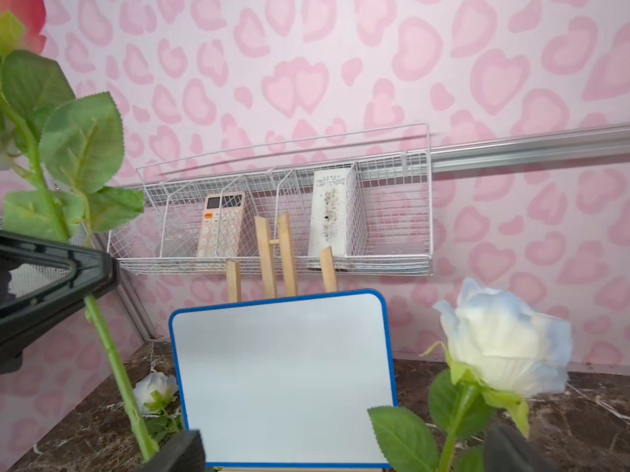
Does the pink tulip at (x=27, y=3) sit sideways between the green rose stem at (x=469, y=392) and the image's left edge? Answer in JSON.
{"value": "yes"}
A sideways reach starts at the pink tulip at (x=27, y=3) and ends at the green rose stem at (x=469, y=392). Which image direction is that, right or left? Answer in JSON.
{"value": "right"}
